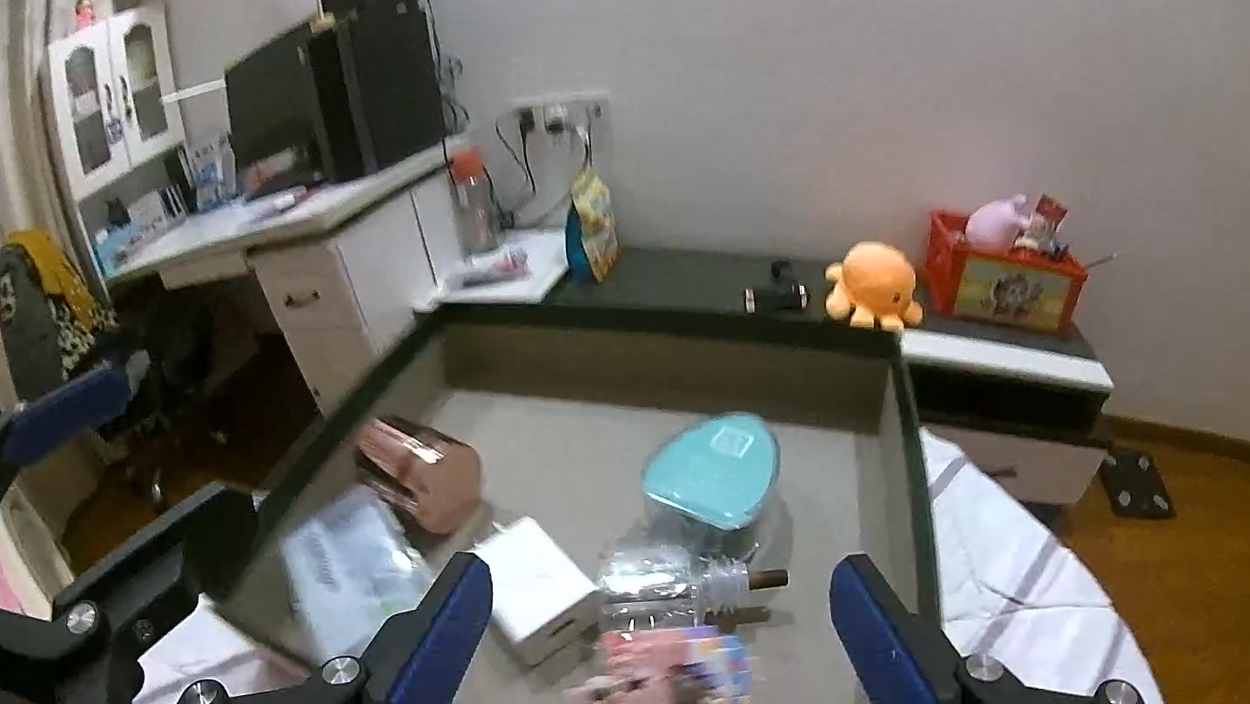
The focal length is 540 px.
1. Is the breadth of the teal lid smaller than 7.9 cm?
yes
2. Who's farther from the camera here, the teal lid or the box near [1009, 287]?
box
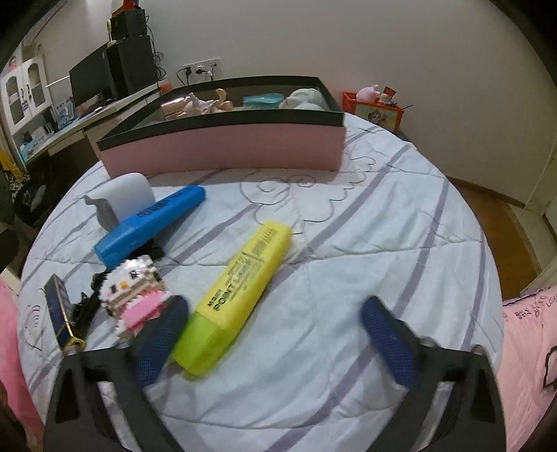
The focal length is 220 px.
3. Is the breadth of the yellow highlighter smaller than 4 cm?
yes
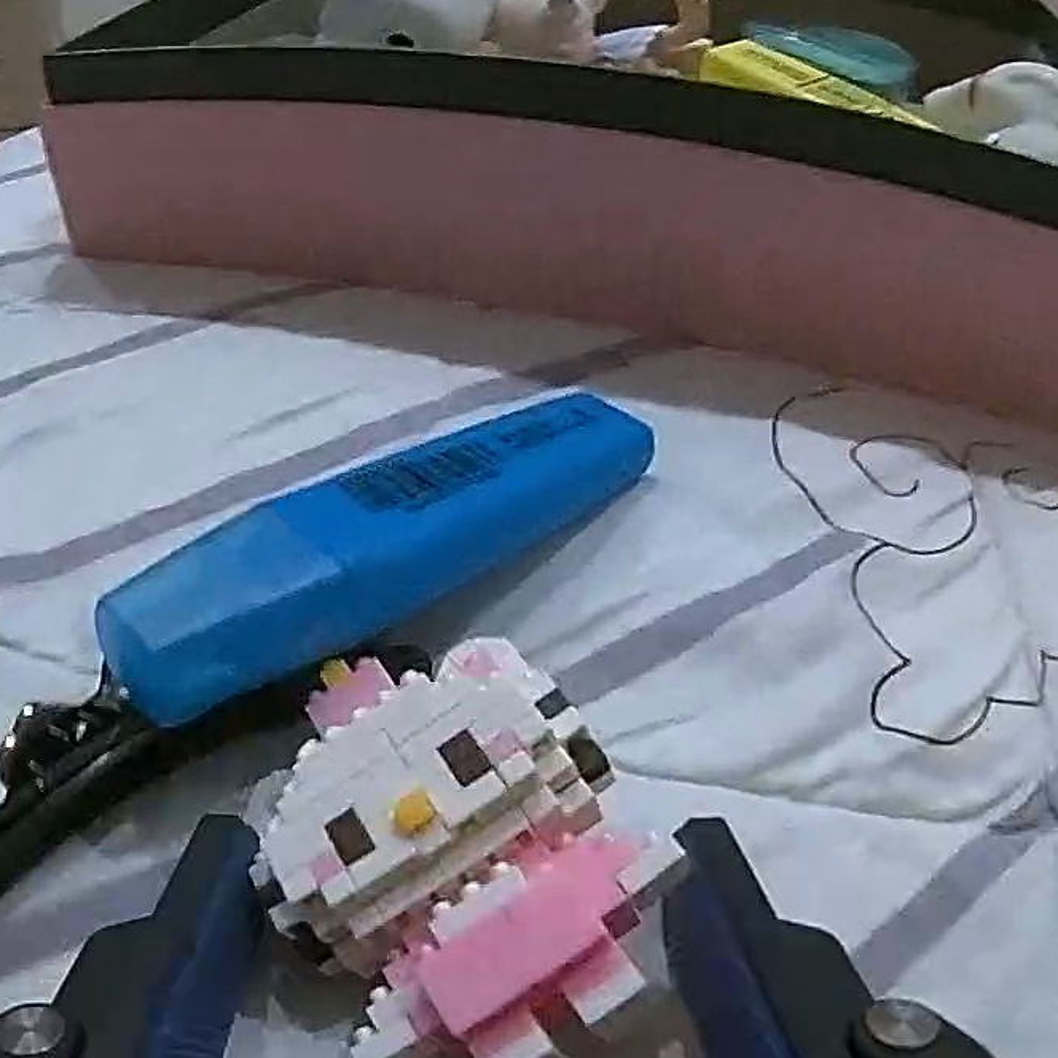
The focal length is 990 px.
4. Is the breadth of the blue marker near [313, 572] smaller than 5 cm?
yes
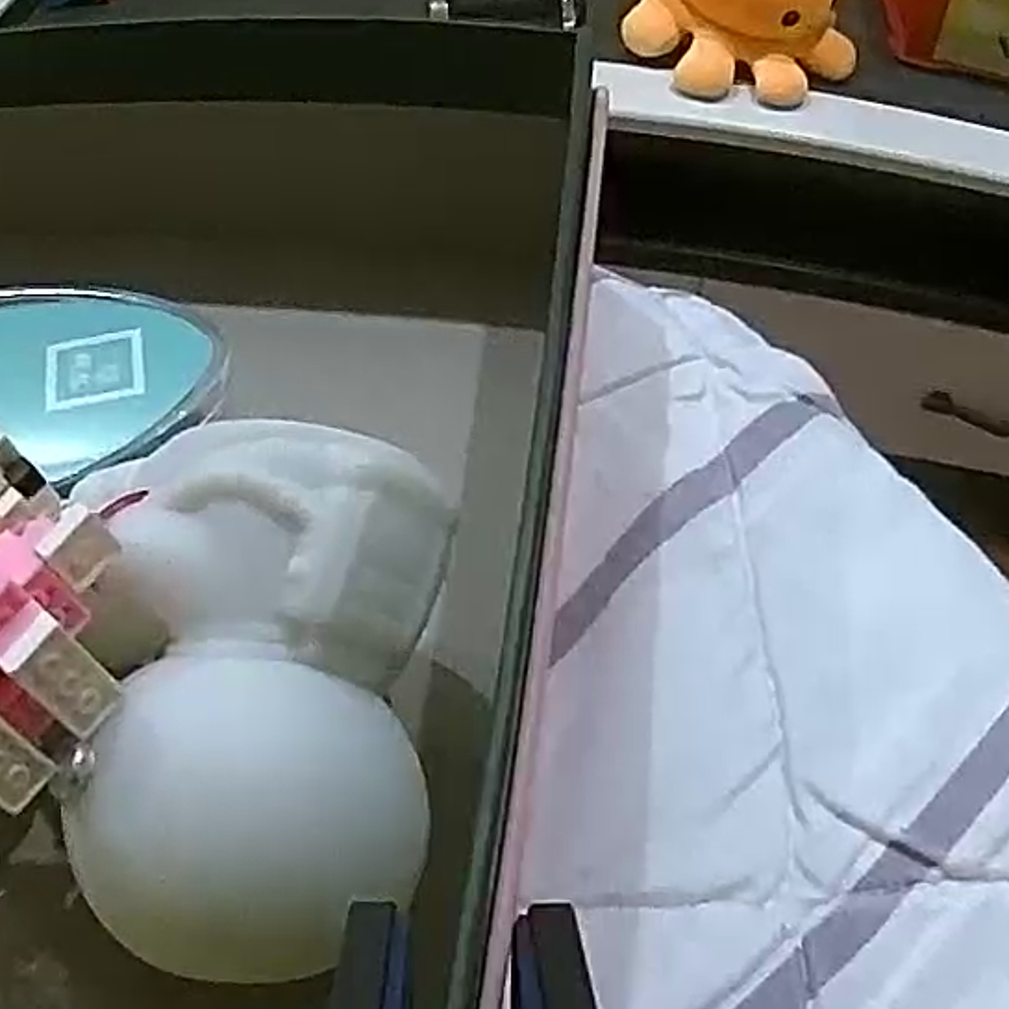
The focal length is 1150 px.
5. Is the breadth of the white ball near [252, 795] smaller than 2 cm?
no
